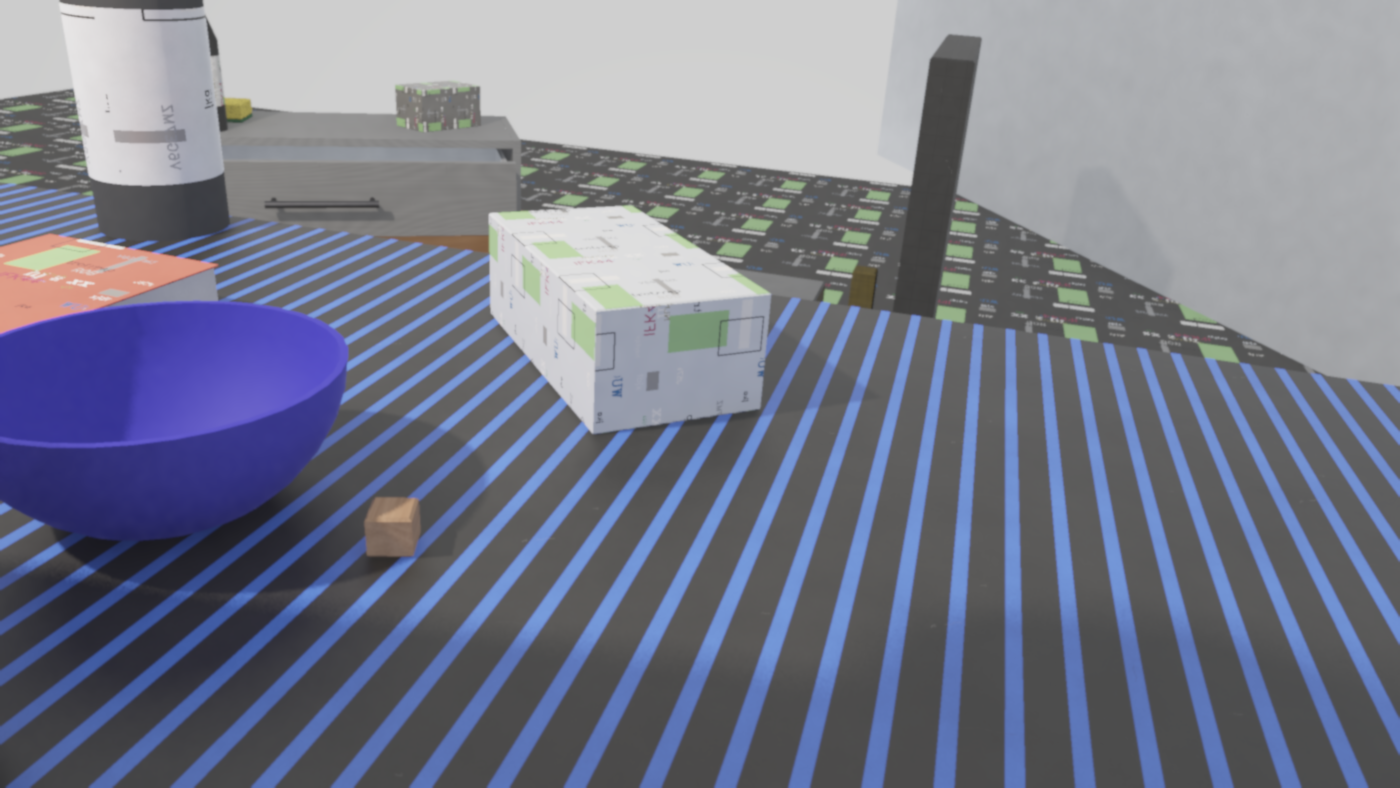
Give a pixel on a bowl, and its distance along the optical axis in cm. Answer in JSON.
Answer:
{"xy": [157, 396], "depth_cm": 45.9}

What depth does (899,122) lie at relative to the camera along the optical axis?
17.358ft

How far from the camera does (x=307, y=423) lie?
385 millimetres

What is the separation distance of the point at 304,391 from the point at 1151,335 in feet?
10.158

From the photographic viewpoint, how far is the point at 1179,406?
582mm

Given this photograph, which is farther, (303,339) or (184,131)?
(184,131)

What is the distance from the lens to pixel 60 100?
17.926 feet

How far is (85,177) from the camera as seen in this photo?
4039 mm

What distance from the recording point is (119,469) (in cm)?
34.3

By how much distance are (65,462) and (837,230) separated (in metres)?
3.831

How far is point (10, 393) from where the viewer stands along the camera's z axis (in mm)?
416

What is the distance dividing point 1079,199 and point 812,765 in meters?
3.974

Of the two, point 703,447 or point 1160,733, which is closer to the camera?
point 1160,733

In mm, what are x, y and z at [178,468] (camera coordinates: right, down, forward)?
(-176, 25, 351)

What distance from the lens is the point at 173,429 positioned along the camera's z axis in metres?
0.457

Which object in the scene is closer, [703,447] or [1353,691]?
[1353,691]

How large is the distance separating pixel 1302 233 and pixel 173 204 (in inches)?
121.31

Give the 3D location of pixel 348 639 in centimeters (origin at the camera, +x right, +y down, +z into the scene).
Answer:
(-11.8, 8.3, 35.0)
